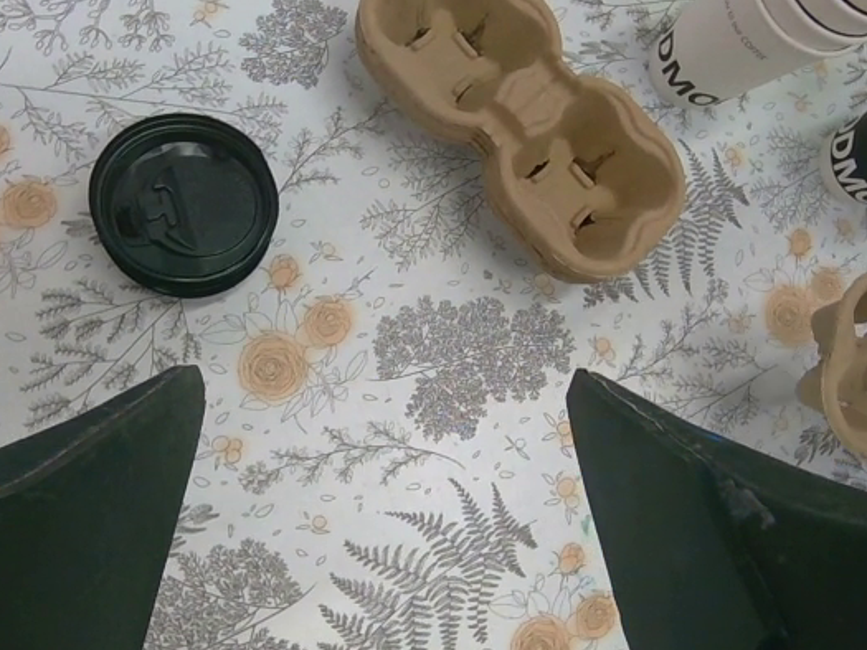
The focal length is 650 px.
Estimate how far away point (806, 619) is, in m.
0.07
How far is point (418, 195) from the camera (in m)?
0.41
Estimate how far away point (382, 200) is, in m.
0.40
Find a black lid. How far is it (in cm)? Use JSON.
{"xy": [182, 188], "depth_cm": 34.0}
